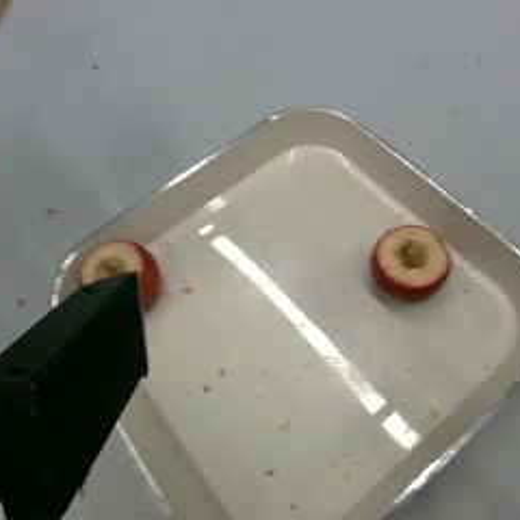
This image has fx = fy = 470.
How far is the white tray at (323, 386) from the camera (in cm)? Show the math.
True size ≈ 15.1 cm
Edges: (131, 445), (476, 217)
Size in pixels = √((476 − 131)² + (445 − 217)²) = 414 px
Depth = focal length × true size ÷ size in pixels = 470 × 15.1 ÷ 414 = 17.1 cm
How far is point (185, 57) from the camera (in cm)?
27.2
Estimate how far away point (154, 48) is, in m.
0.28
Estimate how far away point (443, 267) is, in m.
0.17
